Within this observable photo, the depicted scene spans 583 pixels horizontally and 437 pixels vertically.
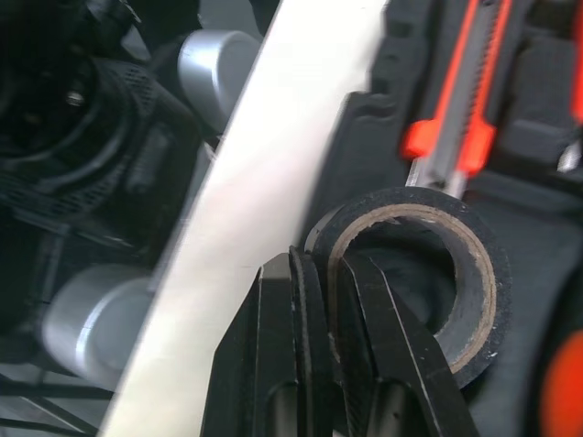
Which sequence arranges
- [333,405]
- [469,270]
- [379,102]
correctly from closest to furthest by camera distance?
1. [333,405]
2. [469,270]
3. [379,102]

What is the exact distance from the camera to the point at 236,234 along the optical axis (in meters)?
0.135

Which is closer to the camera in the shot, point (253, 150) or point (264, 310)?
point (264, 310)

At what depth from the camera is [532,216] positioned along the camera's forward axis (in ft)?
0.385

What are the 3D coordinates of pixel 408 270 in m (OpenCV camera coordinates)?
(0.034, 0.015, 0.104)

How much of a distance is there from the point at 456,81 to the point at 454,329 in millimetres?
82

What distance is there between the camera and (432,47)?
0.127 m

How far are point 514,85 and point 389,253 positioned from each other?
0.230ft

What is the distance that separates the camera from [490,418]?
0.324ft

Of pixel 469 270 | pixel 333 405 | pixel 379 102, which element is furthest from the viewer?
pixel 379 102

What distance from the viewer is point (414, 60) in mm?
124

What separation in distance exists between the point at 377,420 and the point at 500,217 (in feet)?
0.286

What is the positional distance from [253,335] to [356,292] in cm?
2.1

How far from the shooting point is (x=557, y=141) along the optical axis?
11.0cm

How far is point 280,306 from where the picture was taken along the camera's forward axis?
2.63 inches

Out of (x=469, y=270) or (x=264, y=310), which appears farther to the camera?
(x=469, y=270)

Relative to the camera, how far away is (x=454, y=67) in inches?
4.85

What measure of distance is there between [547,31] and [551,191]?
0.179 ft

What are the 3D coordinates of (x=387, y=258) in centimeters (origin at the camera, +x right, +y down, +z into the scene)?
(2.8, 1.2, 10.7)

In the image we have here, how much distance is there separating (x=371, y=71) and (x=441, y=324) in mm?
85

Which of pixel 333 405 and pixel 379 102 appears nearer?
pixel 333 405

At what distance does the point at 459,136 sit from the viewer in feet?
0.387

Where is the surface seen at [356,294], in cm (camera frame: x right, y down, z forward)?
(1.3, 1.5, 7.1)
